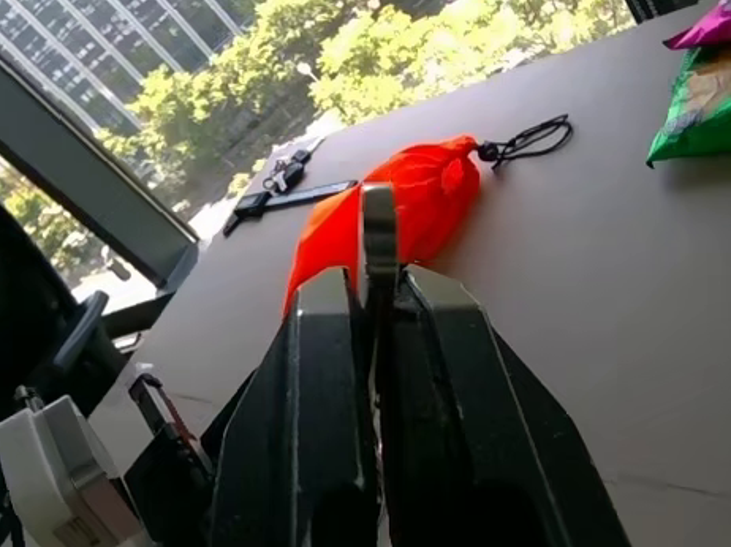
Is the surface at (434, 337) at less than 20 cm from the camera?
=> Yes.
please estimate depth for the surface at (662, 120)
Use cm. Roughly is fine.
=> 44
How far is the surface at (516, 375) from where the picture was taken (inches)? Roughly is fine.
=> 3
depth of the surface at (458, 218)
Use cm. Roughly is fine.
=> 51
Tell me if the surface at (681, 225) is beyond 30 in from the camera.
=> No.
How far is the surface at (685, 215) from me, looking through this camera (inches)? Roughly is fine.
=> 15
